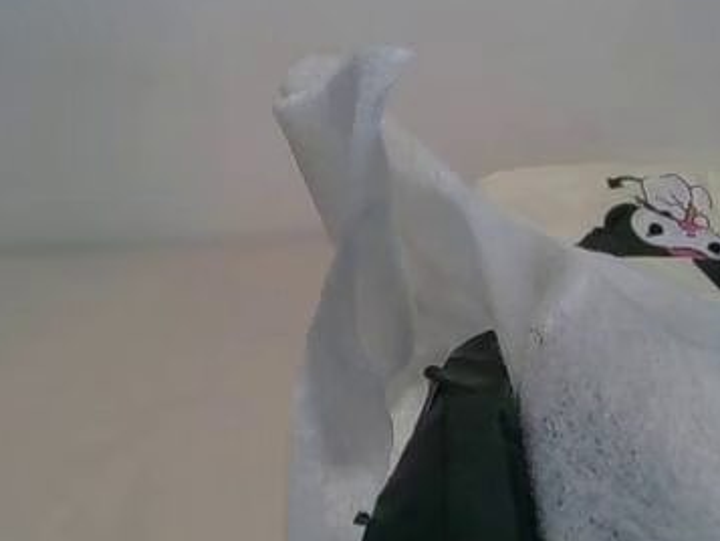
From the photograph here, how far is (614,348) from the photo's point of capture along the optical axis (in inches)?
2.75

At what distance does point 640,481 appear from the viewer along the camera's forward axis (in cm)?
6.2

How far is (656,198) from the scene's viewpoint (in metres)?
0.995

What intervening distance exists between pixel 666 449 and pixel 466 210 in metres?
0.053

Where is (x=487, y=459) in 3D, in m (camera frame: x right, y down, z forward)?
(0.010, 0.015, 0.067)

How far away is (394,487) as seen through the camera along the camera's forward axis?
7.2 centimetres

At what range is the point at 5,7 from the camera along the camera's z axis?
0.927 metres

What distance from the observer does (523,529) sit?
0.062 metres

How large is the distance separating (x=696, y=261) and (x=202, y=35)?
0.617 metres

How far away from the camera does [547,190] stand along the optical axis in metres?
1.002

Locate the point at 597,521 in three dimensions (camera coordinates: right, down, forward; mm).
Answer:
(18, 19, 62)

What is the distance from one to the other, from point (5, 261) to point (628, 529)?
1076 millimetres

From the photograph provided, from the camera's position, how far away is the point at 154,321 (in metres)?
0.902

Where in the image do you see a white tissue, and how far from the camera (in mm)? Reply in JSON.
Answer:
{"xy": [577, 370], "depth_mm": 70}
